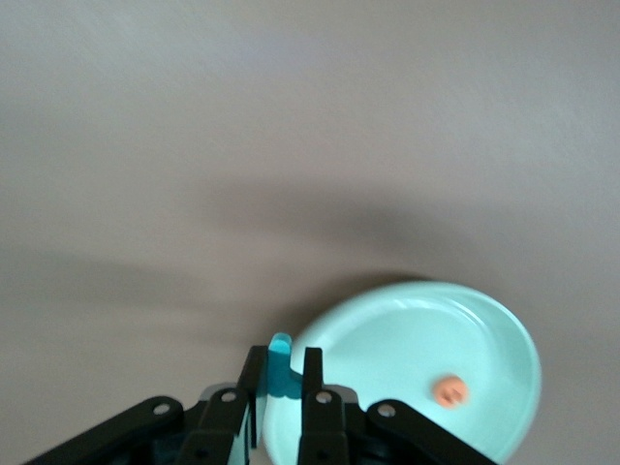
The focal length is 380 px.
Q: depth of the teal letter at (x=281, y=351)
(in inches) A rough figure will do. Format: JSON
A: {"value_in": 6}
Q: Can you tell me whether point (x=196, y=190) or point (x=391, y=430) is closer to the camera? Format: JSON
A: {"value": "point (x=391, y=430)"}
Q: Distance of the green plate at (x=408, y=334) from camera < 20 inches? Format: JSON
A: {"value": true}
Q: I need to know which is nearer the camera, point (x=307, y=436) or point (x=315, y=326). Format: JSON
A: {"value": "point (x=307, y=436)"}
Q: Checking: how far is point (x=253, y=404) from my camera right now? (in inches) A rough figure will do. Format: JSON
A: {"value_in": 5}
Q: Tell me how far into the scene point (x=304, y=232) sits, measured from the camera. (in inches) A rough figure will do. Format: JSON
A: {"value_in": 9}
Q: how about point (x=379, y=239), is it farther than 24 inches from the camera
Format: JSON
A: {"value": false}
